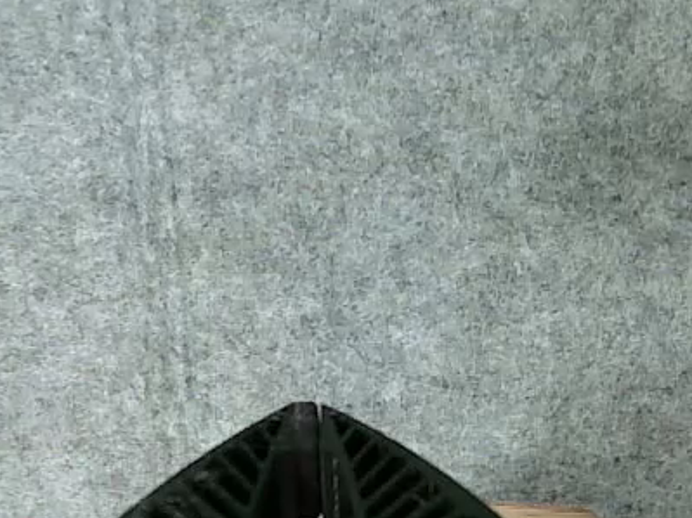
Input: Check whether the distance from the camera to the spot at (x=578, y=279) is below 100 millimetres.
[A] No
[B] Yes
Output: [A]
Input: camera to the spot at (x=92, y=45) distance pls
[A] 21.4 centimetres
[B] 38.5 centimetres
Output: [A]
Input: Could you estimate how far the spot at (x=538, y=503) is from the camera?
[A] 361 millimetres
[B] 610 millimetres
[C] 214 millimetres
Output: [C]
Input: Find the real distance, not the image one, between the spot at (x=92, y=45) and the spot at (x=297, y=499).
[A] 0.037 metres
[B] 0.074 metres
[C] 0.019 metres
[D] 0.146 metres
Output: [D]
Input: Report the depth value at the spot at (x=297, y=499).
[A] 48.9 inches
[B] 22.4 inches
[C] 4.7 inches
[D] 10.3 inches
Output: [C]
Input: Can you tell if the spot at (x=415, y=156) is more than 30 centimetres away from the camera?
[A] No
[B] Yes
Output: [A]
